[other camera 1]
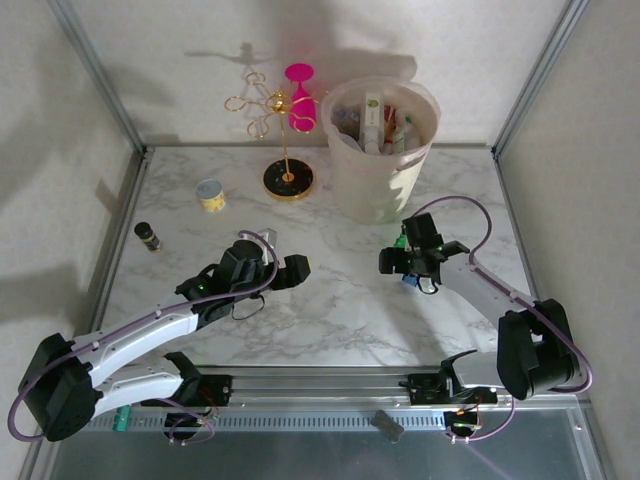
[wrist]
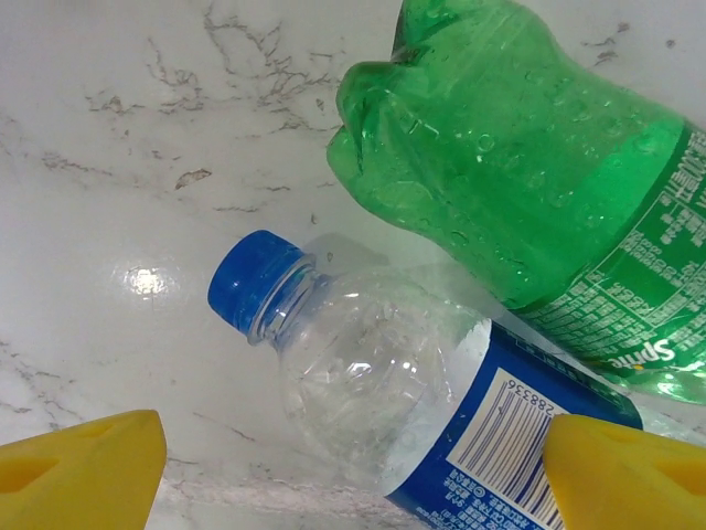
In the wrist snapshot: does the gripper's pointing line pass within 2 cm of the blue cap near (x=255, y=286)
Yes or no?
no
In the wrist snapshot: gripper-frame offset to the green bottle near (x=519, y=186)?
right 3.5 cm, up 4.9 cm, forward 2.2 cm
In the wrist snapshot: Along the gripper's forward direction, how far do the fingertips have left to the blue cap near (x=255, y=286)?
3.8 cm
